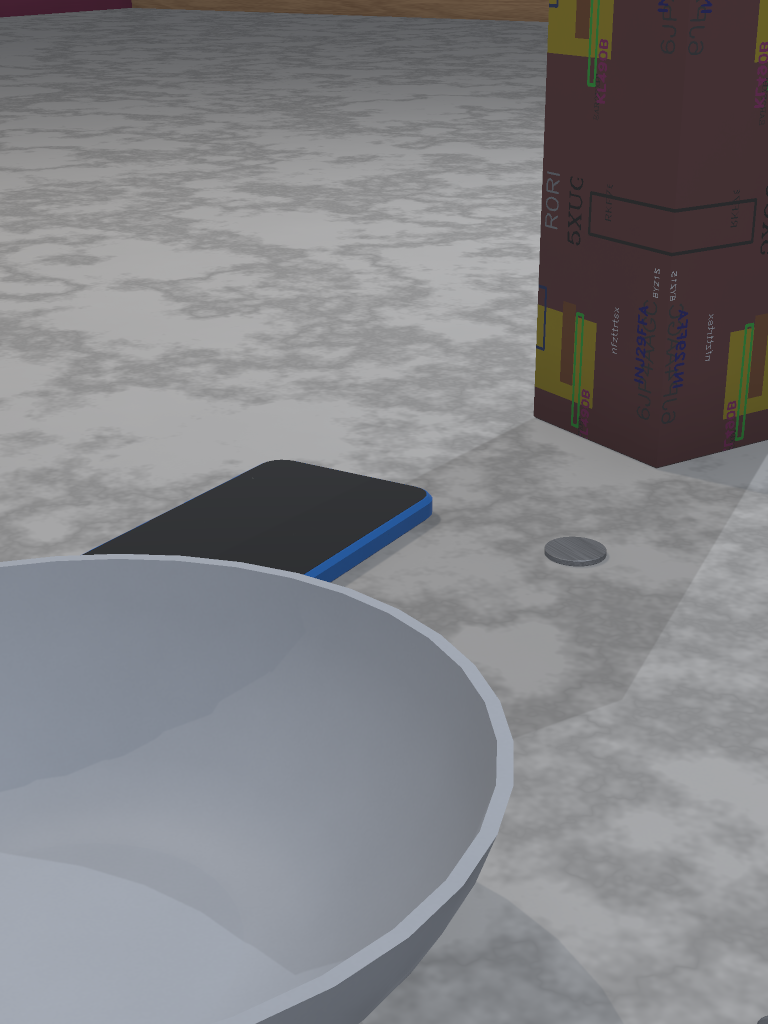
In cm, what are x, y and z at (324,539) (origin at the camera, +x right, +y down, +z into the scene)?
(-1.9, 0.9, 46.3)

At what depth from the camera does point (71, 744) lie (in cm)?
33.6

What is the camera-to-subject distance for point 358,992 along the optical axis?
215 mm

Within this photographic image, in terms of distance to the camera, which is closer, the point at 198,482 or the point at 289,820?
the point at 289,820

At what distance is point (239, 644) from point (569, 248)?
278 mm

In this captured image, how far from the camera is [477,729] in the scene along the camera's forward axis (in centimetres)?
28.1

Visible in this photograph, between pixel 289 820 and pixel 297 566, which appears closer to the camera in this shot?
pixel 289 820

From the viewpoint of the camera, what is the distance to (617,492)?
0.524 m

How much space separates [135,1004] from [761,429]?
37.8 centimetres

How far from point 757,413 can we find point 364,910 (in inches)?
13.46

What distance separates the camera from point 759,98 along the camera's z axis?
0.514m

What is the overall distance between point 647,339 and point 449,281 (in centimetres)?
31.0

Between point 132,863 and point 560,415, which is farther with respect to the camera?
point 560,415

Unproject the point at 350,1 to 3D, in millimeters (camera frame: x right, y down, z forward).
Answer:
(-74, -1121, 3205)

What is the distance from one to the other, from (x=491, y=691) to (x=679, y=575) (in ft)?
0.612

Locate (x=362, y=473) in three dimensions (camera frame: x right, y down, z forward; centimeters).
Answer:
(-0.8, -1.4, 54.2)

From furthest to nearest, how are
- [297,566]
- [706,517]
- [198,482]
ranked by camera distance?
[198,482] > [706,517] > [297,566]

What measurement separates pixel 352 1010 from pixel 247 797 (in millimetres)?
110

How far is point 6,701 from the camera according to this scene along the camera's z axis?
0.338m

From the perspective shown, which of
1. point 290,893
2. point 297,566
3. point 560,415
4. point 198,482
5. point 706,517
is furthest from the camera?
point 560,415

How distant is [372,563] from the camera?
0.466 metres

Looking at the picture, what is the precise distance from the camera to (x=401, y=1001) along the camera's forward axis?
0.908ft

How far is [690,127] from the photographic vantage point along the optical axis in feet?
1.643
